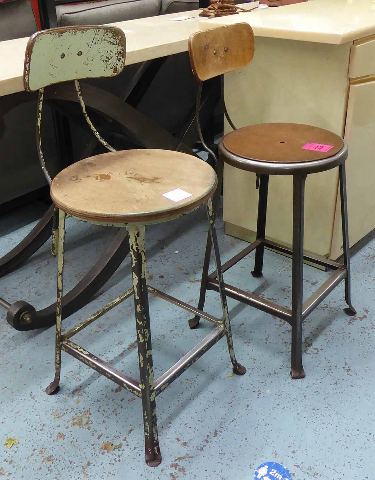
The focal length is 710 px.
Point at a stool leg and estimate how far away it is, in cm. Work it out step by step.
Position in the image: (144, 344)
Opposite edges: (136, 227), (153, 465)
Span in the image = sqrt((153 - 136)^2 + (465 - 227)^2) = 239 px
Real span: about 50.2 cm
Distance from the camera = focal length * real span / span in the image = 710 * 50.2 / 239 = 149.1 cm
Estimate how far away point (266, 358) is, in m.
1.86
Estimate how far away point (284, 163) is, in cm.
160.5
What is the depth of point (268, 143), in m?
1.72
